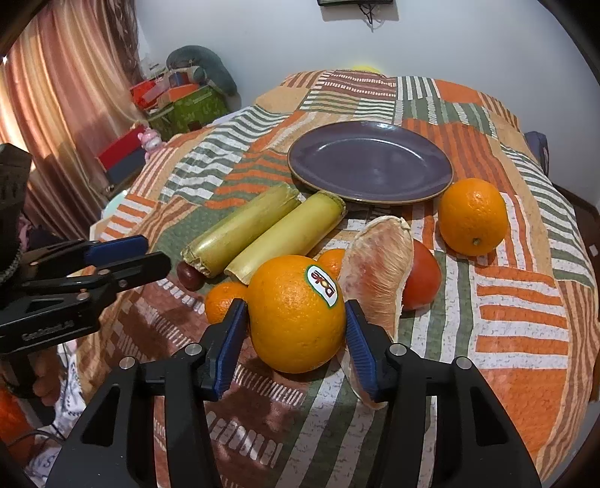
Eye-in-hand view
### Reply with right or left: which side of the orange at pixel (x=294, y=300) is the red fruit at pixel (x=423, y=282) on in the image?
right

### Judging by depth from the camera, is the orange at pixel (x=294, y=300) farther or closer than the dark purple plate at pixel (x=361, y=161)?
closer

### width of the orange at pixel (x=294, y=300) more than 7 centimetres?
No.

